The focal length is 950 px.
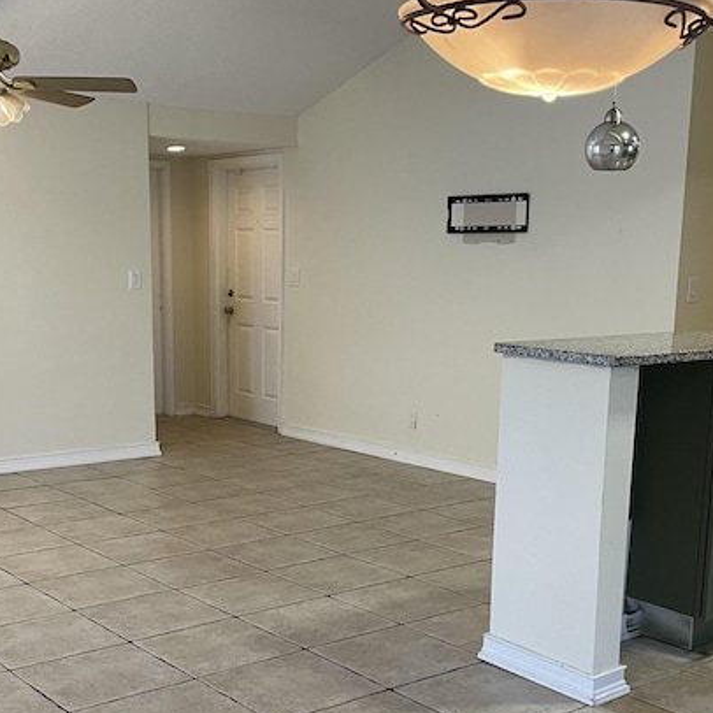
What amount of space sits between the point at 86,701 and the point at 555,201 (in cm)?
354

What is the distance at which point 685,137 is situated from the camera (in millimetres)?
4682

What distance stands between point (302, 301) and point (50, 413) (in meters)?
1.94

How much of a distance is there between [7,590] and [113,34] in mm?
2918

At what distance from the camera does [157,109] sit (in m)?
5.94

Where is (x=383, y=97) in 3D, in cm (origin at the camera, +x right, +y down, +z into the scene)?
(18, -167, 605)

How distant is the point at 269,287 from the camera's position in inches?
282

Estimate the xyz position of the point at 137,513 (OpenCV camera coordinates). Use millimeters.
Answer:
(-1127, 806, 4906)

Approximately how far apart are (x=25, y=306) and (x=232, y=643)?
3.03m

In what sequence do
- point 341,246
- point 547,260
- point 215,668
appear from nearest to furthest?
point 215,668
point 547,260
point 341,246

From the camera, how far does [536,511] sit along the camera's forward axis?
3.11 meters

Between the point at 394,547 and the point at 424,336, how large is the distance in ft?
5.97

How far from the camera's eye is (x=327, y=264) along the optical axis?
655 centimetres

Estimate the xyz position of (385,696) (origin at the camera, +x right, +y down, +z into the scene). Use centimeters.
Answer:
(8, 103, 300)

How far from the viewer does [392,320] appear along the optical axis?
6154 mm

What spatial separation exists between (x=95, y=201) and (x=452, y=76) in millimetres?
2315

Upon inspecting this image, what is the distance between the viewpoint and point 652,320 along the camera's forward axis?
16.0 feet

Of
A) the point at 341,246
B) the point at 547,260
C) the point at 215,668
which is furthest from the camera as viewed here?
the point at 341,246

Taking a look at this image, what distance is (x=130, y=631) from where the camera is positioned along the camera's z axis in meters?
3.43

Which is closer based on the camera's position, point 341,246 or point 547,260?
point 547,260

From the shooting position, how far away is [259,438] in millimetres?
6901

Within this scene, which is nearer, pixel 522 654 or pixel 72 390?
pixel 522 654

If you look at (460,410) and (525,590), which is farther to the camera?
(460,410)
